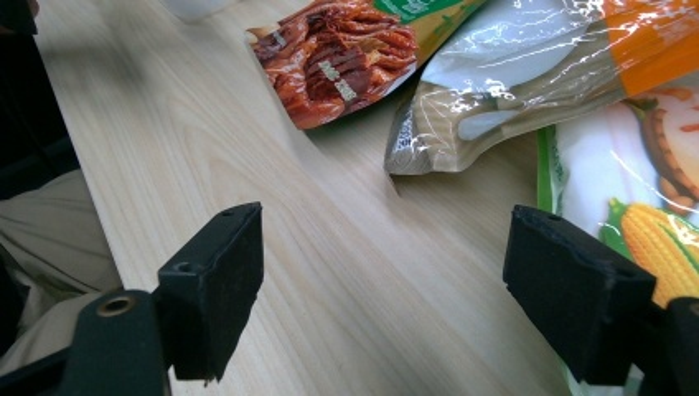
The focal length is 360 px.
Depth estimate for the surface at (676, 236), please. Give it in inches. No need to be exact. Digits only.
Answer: 4
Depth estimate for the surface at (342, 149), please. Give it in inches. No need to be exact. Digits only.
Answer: 8
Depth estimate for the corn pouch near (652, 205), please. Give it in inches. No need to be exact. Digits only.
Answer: 4
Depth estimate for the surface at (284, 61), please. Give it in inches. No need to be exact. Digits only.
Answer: 10
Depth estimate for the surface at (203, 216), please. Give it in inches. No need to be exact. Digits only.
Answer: 8
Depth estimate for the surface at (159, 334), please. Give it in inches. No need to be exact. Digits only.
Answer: 2
